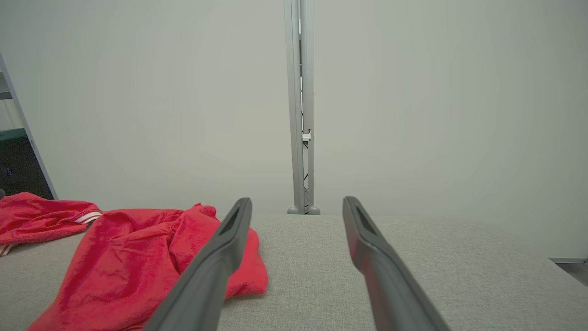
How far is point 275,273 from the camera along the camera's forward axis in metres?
0.299

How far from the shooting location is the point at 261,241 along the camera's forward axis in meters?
0.373

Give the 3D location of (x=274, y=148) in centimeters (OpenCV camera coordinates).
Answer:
(-5.7, -11.0, 72.0)

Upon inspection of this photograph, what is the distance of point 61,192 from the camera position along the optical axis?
890 mm

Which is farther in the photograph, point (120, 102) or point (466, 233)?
point (120, 102)

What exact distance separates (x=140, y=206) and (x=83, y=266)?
72.2 cm

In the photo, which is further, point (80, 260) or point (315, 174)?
point (315, 174)

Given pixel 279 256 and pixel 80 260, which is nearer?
pixel 80 260

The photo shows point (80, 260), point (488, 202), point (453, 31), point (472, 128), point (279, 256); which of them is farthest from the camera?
point (488, 202)

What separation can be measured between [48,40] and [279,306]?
1065 mm

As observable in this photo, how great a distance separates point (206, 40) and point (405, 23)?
53.4 centimetres

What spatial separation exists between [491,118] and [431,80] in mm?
203

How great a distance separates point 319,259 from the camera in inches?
12.80

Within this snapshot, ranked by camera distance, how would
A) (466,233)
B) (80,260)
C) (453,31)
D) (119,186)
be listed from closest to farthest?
(80,260) → (466,233) → (453,31) → (119,186)

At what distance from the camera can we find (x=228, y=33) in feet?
2.027

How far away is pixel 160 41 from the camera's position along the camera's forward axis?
644mm

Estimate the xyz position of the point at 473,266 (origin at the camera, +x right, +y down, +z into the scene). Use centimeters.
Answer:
(24.9, 11.5, 30.4)

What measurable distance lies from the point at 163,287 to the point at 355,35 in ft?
2.223

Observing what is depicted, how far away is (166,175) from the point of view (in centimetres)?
80.2

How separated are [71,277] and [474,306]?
1.428 feet

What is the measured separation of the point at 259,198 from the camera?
2.589ft

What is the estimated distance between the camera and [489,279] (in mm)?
279

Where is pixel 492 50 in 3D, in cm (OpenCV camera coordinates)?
(50.7, -33.7, 55.1)
